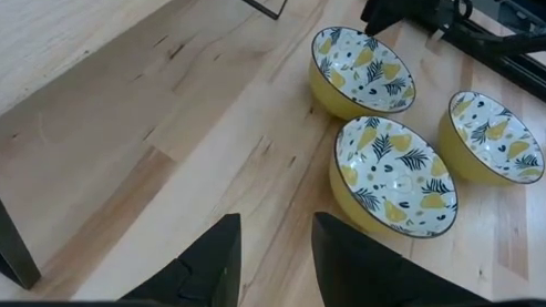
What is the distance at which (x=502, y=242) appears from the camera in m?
0.399

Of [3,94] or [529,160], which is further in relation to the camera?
[529,160]

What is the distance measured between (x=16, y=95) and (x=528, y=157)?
484mm

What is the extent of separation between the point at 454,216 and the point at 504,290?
12.1 centimetres

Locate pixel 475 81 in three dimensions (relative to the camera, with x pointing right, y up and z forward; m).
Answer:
(0.316, 0.112, 0.586)

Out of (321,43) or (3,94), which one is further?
(321,43)

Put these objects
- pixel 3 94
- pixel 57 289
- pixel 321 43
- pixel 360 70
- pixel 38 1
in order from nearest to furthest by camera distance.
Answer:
pixel 3 94, pixel 38 1, pixel 57 289, pixel 321 43, pixel 360 70

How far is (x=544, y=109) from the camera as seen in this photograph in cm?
61.6

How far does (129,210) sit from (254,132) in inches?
5.63

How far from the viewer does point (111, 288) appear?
8.92 inches

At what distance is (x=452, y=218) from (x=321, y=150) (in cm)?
13.4

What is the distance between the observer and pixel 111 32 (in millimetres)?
157

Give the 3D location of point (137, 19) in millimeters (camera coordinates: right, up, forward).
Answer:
(-64, 64, 168)

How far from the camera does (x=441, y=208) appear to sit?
1.065ft

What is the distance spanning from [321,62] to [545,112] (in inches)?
16.98

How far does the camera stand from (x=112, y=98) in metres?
0.314

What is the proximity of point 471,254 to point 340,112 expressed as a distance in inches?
7.67

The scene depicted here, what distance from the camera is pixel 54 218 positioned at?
9.37 inches

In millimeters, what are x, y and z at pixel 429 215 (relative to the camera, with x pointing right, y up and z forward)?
(139, -56, 327)

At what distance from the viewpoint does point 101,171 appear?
271mm

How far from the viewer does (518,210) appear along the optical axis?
44.2 cm

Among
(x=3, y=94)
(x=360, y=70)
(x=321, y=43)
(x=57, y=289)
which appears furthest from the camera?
(x=360, y=70)

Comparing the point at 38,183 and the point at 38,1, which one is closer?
the point at 38,1
